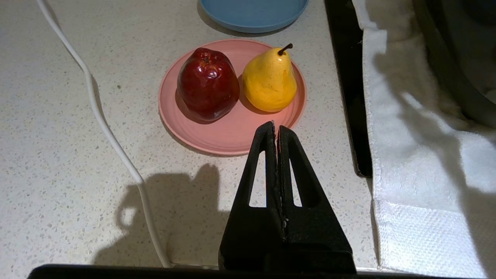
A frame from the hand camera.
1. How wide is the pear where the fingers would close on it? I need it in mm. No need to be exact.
62
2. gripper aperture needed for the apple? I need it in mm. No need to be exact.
65
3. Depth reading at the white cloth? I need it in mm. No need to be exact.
308
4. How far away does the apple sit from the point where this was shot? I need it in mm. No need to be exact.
266
